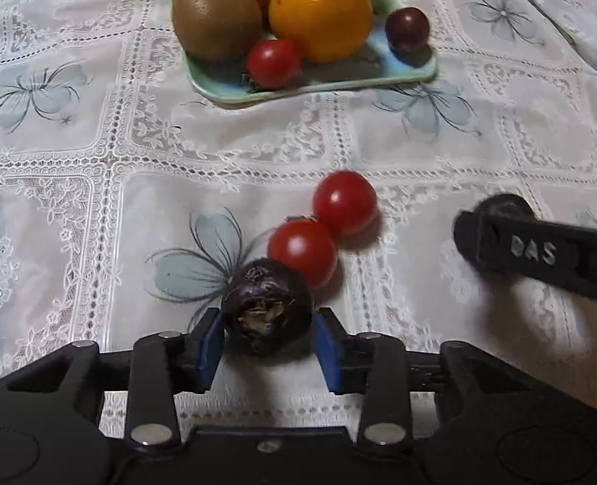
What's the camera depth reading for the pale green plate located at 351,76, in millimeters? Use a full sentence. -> The z-distance from the camera to the pale green plate located at 351,76 is 261 mm.
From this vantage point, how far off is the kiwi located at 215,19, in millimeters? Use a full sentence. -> The range from the camera to the kiwi located at 215,19 is 211 mm.
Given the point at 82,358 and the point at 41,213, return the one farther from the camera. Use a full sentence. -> Between the point at 41,213 and the point at 82,358, the one that lies farther from the camera is the point at 41,213.
